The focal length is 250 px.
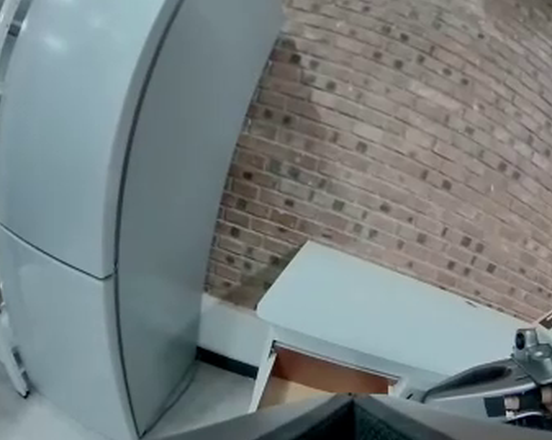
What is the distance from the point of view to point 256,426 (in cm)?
6.4

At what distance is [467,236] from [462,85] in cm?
63.2

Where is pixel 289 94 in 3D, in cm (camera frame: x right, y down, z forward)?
(3.2, -48.8, 96.2)

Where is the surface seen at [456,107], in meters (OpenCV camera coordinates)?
(0.665, -0.491, 0.806)

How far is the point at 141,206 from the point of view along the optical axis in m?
0.57

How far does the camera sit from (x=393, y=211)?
907 millimetres

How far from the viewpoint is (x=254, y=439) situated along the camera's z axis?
57 millimetres

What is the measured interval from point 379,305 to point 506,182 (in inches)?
32.48

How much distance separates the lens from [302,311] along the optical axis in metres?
0.45

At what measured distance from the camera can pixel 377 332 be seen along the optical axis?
43.5cm

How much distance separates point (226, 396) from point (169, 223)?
32.29 inches

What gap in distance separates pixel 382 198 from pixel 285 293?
615 mm

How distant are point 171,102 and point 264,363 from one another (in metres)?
0.60

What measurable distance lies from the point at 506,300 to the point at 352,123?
1079 mm

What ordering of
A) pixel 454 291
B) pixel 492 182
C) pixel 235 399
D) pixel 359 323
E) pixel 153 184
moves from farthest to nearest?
1. pixel 235 399
2. pixel 454 291
3. pixel 492 182
4. pixel 153 184
5. pixel 359 323

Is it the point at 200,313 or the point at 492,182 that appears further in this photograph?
the point at 200,313

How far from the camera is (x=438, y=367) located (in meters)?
0.35

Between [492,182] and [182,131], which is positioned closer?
[182,131]

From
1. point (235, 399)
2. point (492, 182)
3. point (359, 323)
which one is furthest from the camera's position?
point (235, 399)

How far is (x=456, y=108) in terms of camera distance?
80.7cm

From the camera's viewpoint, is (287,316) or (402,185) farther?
(402,185)

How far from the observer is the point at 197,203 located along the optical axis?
2.745 feet

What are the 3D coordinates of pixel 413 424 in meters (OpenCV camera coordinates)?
(0.040, 0.064, 0.053)
